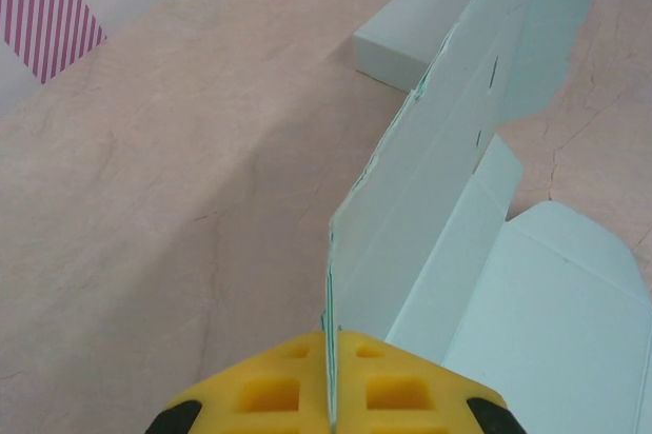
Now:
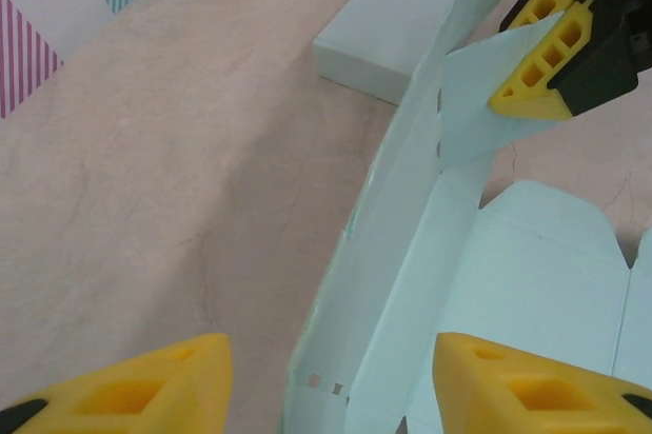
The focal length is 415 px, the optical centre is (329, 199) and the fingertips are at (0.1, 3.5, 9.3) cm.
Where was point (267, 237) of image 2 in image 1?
[285, 222]
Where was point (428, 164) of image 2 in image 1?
[467, 150]
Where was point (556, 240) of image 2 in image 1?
[580, 267]
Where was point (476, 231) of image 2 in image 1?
[501, 242]
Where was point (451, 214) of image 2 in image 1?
[478, 217]
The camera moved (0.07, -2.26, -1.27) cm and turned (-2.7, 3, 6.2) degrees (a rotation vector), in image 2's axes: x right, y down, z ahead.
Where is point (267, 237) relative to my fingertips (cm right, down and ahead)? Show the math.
In image 1: (285, 222)
Lens distortion: small
With the camera's turn undone = (285, 222) rotated by (2.7, -3, -6.2) degrees = (265, 208)
Disparity in y = 208 - 237 = -29 px
Pixels from centre = 208 - 199 = 9 px
Depth = (focal length * move down - pixels from centre * move ahead) / disparity = (415 * (-2.26) - 9 * (-1.27)) / (-29) = (-937.9 - (-11.43)) / (-29) = -926.47 / (-29) = 31.9 cm
Right of the camera = (x - centre x) * depth / focal length = (267 - 329) * 31.9 / 415 = -4.8 cm
Down from the camera = (y - centre y) * depth / focal length = (237 - 199) * 31.9 / 415 = 2.9 cm
From the fingertips = (right, down, depth) - fingertips = (-4.8, 2.9, 31.9) - (0.1, 3.5, 9.3) = (-4.9, -0.6, 22.6) cm
If I closed now, would that point be between the fingertips? no
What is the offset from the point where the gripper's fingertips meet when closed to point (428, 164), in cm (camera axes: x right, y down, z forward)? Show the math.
In image 1: (467, 150)
Lens distortion: small
With the camera's turn undone = (467, 150) rotated by (2.7, -3, -6.2) degrees = (437, 118)
Disparity in y = 118 - 164 = -46 px
Pixels from centre = 118 - 199 = -81 px
Depth = (focal length * move down - pixels from centre * move ahead) / disparity = (415 * (-2.26) - (-81) * (-1.27)) / (-46) = (-937.9 - 102.87) / (-46) = -1040.77 / (-46) = 22.6 cm
Right of the camera = (x - centre x) * depth / focal length = (428 - 329) * 22.6 / 415 = 5.4 cm
Down from the camera = (y - centre y) * depth / focal length = (164 - 199) * 22.6 / 415 = -1.9 cm
From the fingertips = (right, down, depth) - fingertips = (5.4, -1.9, 22.6) - (0.1, 3.5, 9.3) = (5.3, -5.4, 13.3) cm
If I closed now, would that point be between the fingertips? no
